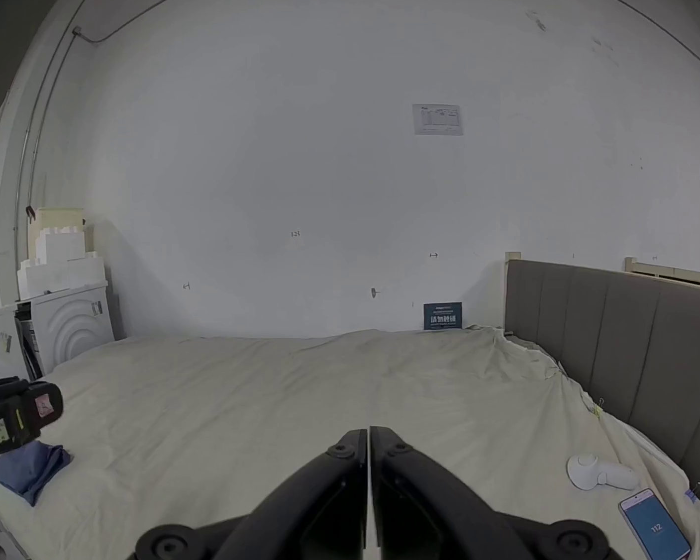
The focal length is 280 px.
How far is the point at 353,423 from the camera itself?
540mm

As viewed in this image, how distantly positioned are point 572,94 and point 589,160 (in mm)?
395

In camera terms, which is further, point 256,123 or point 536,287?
point 256,123

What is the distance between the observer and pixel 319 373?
0.803m

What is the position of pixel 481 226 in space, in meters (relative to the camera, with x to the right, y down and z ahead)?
(0.580, -0.252, 1.163)

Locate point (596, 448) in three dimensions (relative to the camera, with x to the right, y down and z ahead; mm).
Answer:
(430, 287, 302)

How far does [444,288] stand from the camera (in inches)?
47.59

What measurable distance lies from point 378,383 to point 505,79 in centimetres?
151.6

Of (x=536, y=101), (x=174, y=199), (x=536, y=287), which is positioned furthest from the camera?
(x=174, y=199)

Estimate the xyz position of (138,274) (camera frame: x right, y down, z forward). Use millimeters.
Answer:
(-1265, -63, 1394)

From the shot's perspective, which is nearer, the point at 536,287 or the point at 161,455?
the point at 161,455

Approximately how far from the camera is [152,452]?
42.0 cm

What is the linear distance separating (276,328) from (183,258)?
2.088ft

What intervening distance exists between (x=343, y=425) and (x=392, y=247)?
2.757ft

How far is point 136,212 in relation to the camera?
4.456ft

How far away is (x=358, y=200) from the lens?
3.991ft

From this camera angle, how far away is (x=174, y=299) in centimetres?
137.2

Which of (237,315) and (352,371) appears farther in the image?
(237,315)

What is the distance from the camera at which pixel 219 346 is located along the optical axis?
1.123 meters

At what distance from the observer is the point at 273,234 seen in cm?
127.6

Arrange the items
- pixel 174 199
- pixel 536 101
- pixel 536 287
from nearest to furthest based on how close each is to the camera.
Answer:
1. pixel 536 287
2. pixel 536 101
3. pixel 174 199

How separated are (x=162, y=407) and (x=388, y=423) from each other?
0.591 m

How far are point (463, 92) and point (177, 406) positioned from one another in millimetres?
1645
